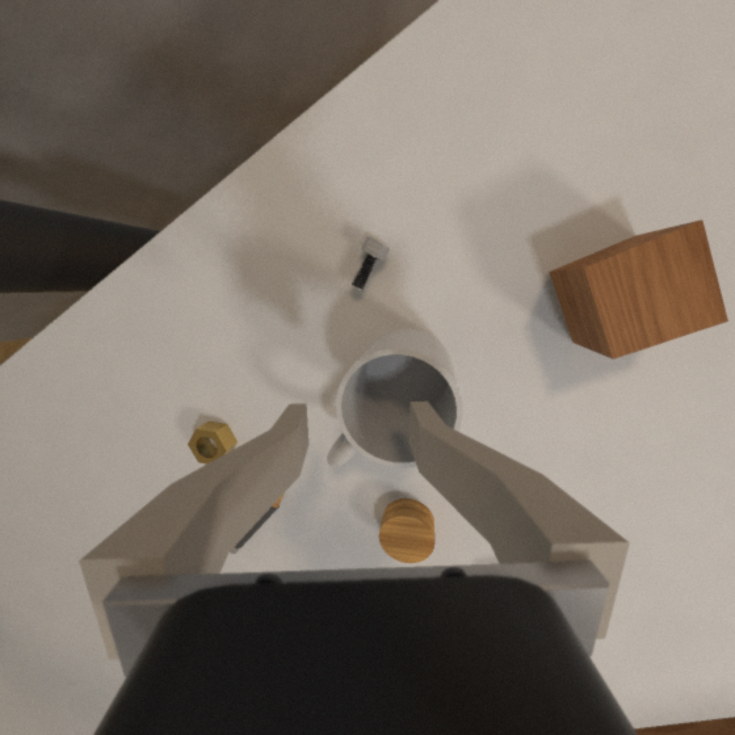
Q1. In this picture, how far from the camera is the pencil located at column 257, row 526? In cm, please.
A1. approx. 29.6 cm

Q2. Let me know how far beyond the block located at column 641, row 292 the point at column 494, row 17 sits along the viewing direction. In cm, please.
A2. approx. 2.4 cm

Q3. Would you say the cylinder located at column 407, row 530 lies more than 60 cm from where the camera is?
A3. no

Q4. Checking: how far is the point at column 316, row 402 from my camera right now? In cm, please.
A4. approx. 26.4 cm

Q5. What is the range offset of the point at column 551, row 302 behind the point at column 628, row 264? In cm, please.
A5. approx. 5.6 cm

